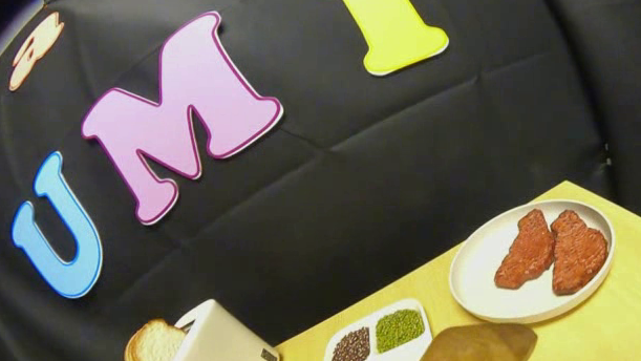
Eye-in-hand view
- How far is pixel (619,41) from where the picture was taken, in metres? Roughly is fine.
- Close to 0.41 m.
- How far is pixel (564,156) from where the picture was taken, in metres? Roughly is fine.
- Close to 0.56 m.
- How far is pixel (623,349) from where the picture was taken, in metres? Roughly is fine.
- Close to 0.15 m.
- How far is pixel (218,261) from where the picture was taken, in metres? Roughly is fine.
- Close to 0.63 m.
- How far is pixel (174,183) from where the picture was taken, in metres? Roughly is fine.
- Close to 0.60 m.
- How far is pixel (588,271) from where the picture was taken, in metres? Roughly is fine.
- Close to 0.23 m.
